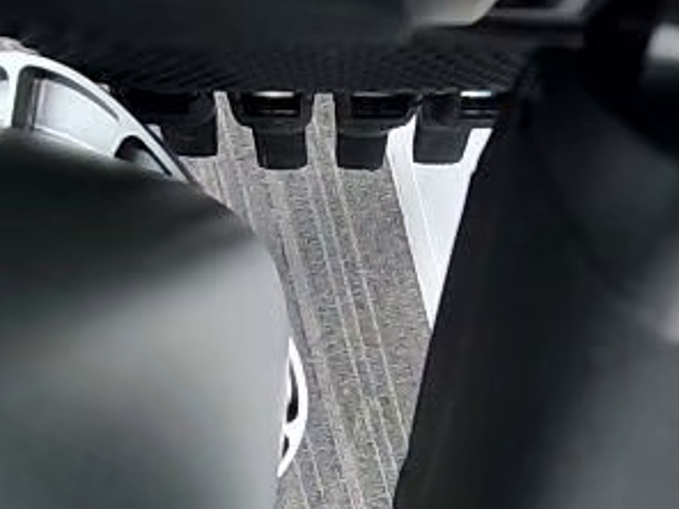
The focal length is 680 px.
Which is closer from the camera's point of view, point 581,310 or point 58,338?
point 581,310

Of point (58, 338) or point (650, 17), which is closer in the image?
point (650, 17)

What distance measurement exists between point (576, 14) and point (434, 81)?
22 millimetres

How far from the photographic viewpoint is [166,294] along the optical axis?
8.7 cm

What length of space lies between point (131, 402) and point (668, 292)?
2.23 inches

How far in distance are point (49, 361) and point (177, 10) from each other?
37 millimetres

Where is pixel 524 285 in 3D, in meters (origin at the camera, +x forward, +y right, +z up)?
(0.058, 0.015, -0.003)

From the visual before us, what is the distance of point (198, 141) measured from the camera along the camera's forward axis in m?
0.145

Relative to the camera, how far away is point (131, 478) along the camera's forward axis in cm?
7.4

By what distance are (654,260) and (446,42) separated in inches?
1.40

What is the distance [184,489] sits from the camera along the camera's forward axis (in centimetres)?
8.1

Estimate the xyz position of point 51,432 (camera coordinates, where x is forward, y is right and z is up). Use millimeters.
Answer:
(67, -29, -18)

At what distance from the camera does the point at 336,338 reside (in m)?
0.607

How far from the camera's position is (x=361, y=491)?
0.604 m

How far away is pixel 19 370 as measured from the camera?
6.7cm

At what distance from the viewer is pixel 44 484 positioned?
6.5 cm

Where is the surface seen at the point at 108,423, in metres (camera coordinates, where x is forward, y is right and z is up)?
(0.073, -0.025, -0.018)

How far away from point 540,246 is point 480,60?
0.029m

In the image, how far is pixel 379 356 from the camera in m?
0.607

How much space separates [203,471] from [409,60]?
0.055 meters
